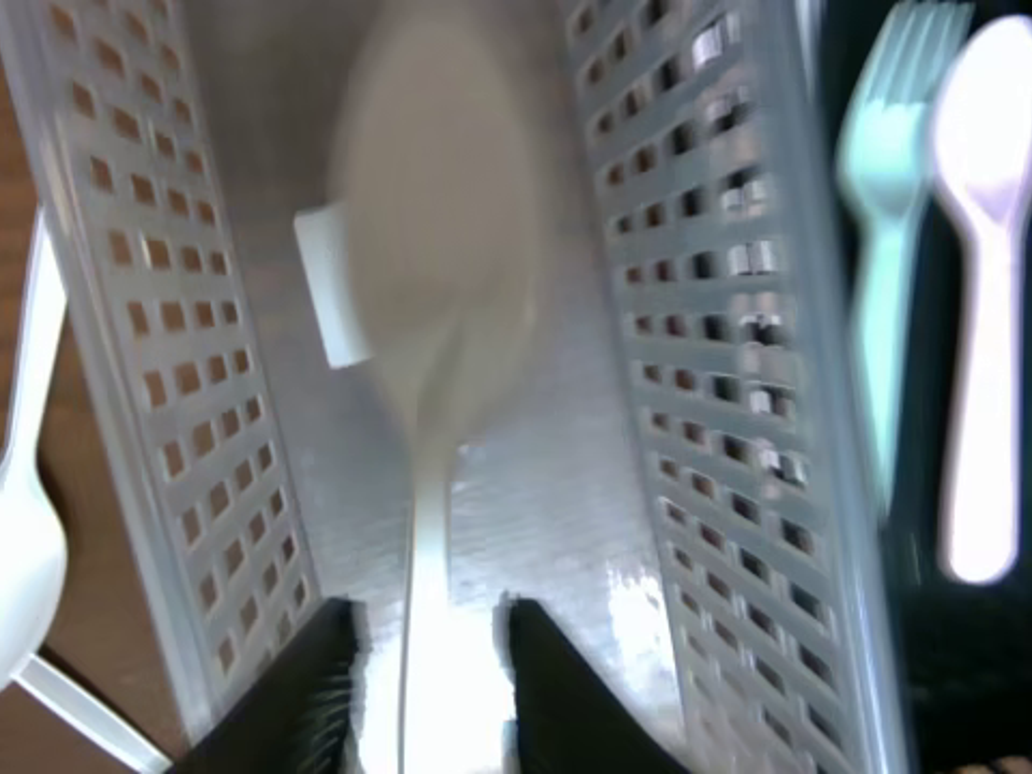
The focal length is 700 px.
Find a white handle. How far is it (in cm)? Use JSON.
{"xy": [979, 463], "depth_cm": 20.2}
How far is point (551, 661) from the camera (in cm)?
7.5
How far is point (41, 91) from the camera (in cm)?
11.7
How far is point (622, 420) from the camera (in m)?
0.207
